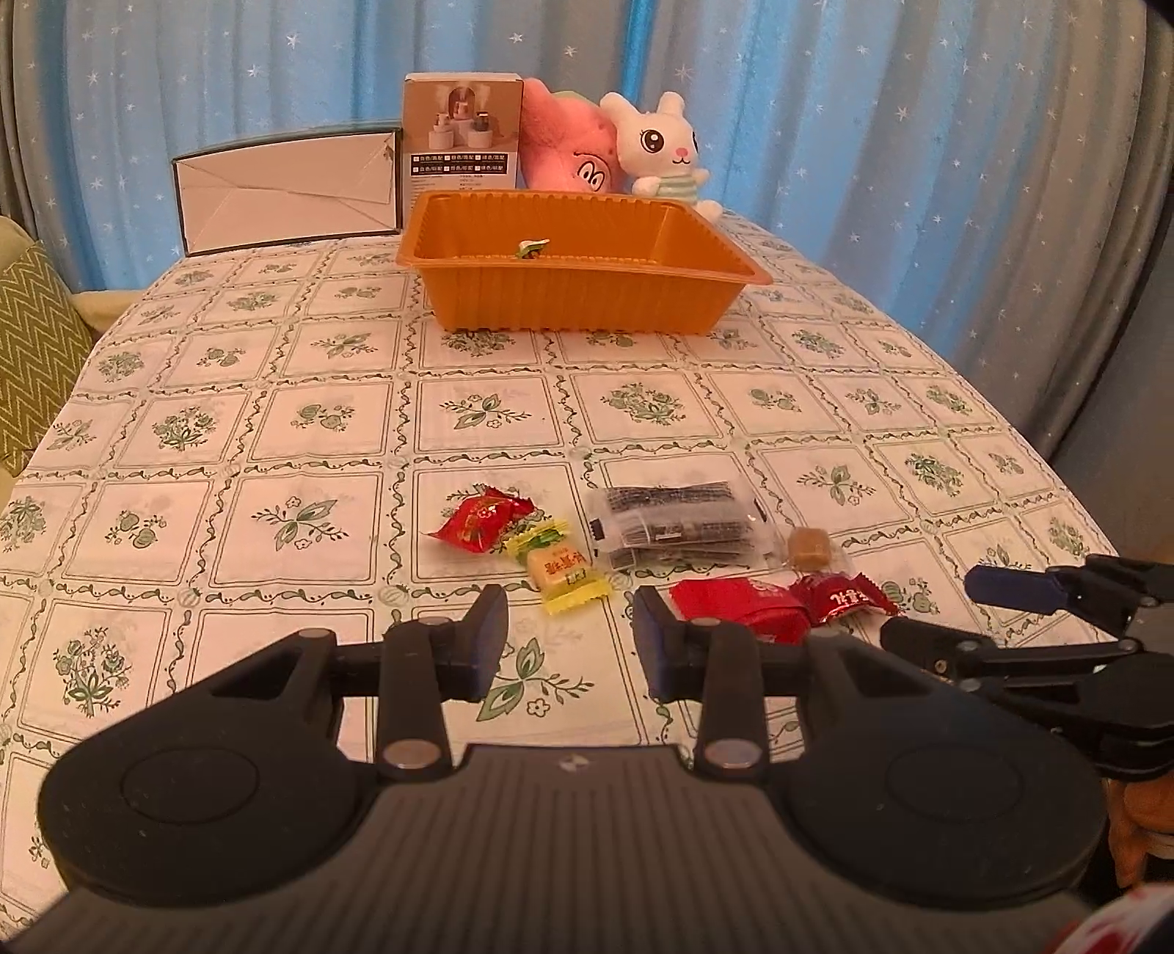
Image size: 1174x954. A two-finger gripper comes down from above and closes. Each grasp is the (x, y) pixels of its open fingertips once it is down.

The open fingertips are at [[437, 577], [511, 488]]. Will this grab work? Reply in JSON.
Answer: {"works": true}

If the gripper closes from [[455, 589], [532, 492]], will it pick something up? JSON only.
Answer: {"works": true}

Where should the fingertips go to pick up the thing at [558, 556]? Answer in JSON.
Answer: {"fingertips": [[450, 596], [555, 497]]}

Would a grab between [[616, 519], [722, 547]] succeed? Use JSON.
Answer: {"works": false, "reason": "too_narrow"}

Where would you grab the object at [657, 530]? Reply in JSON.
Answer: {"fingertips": [[650, 478], [692, 600]]}

